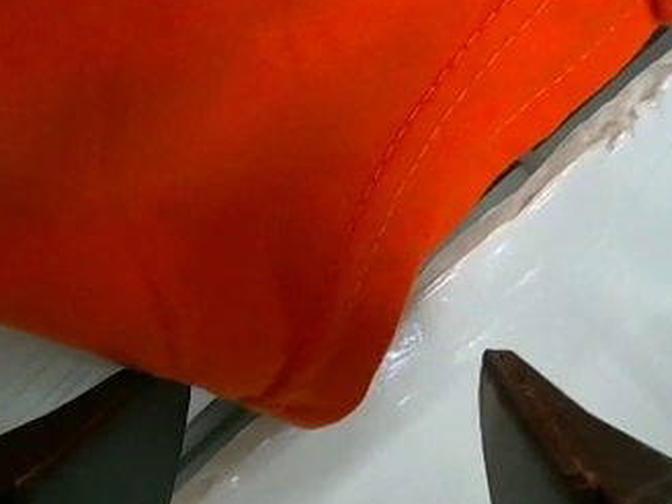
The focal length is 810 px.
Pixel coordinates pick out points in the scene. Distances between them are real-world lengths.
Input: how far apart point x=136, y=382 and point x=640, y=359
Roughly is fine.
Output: Roughly 18 centimeters.
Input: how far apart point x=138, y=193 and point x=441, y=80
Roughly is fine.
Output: Roughly 5 centimeters.
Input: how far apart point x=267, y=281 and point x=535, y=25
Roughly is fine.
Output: Roughly 6 centimeters.
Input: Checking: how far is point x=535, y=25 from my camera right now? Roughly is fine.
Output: 13 centimeters, roughly.
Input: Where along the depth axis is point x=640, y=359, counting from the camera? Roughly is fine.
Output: Depth: 26 centimeters.
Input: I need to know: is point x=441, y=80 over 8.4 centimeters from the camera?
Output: Yep.
